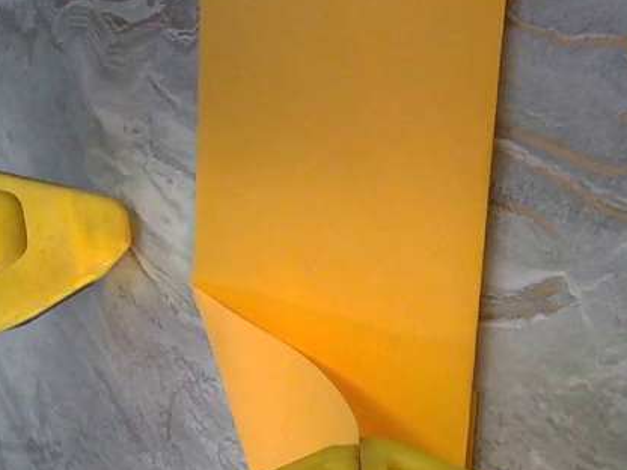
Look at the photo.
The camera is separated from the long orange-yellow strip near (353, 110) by 5 inches.
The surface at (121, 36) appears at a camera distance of 8 inches.
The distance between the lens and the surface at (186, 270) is 7 inches.
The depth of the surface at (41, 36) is 10 inches.
